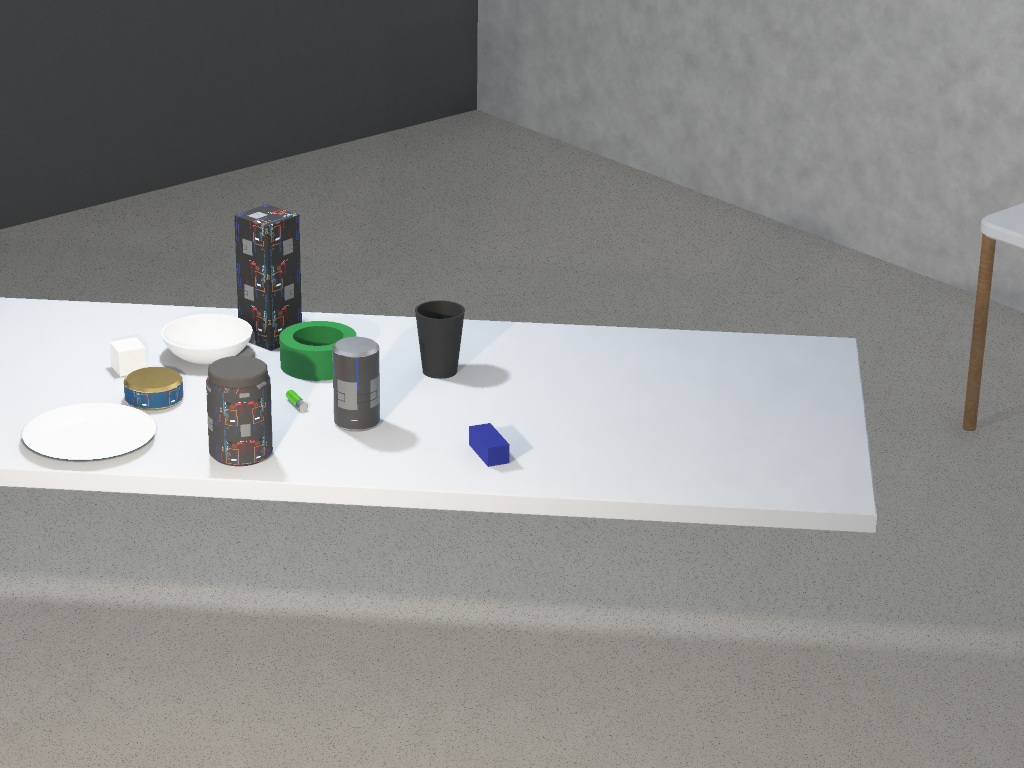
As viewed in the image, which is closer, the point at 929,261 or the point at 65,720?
the point at 65,720

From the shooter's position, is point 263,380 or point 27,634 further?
point 27,634

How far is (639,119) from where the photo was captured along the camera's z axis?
6.278 meters

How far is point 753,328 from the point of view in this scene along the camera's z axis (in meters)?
5.342

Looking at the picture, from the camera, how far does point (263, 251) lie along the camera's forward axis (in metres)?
3.519

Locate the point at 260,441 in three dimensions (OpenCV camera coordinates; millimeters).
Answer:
(-345, 79, 3213)

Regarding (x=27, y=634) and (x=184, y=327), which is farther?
(x=27, y=634)

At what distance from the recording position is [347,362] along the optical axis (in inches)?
129.11

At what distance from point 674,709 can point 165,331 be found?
105.5cm

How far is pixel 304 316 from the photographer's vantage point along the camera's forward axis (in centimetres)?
370.7

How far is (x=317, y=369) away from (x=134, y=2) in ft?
8.793

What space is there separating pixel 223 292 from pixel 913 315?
1.610 m

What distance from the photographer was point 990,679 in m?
3.970

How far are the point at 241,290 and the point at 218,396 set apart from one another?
17.09 inches

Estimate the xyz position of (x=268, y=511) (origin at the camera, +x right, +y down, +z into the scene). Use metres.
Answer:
(-0.467, 0.244, 4.491)

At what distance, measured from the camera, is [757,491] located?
3.174 m

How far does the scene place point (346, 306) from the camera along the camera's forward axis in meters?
5.427

